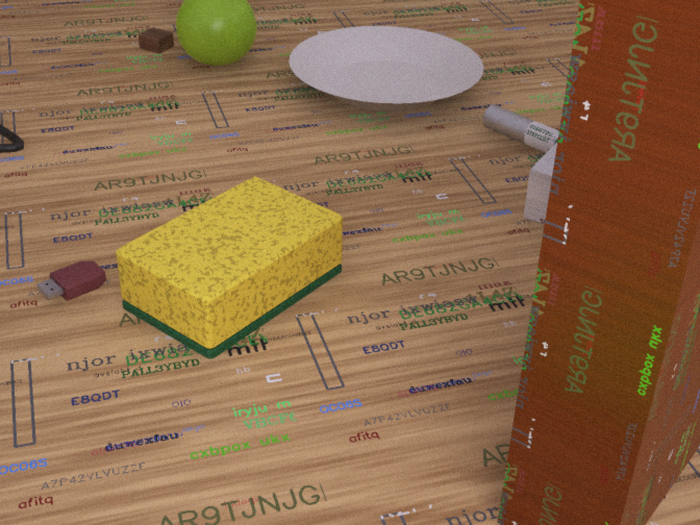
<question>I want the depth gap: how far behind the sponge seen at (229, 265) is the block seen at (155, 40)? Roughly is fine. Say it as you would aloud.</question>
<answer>Thirty-three centimetres.</answer>
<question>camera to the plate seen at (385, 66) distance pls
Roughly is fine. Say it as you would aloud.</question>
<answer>Eighty-five centimetres.</answer>
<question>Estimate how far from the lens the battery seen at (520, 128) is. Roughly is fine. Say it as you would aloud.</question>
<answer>Seventy-four centimetres.</answer>
